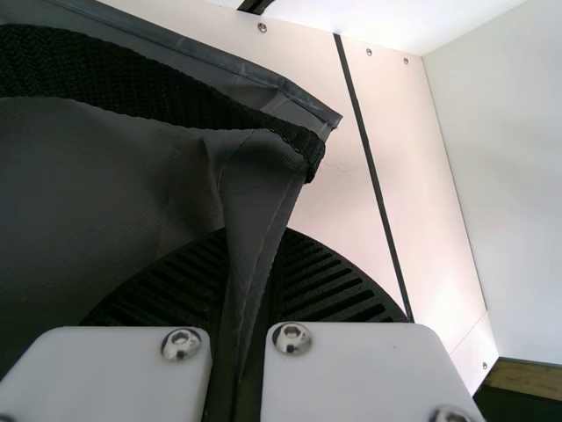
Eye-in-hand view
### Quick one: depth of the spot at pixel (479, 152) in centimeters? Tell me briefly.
69.2 centimeters.

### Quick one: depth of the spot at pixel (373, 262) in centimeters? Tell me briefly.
50.9 centimeters.

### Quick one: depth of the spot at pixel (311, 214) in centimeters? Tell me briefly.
44.5 centimeters.

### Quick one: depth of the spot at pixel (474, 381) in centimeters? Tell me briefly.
66.3 centimeters.

